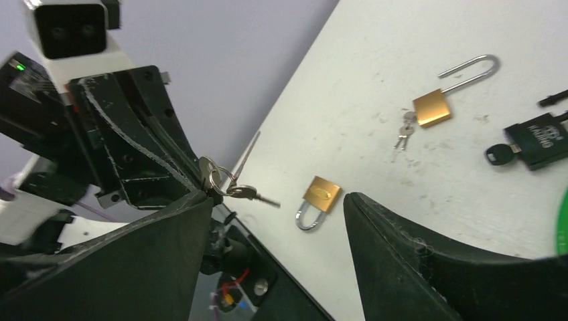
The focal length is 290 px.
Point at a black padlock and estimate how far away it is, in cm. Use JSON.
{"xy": [541, 142], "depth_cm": 32.0}
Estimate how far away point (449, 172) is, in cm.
40.0
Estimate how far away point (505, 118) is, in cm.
38.3
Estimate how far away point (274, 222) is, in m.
0.594
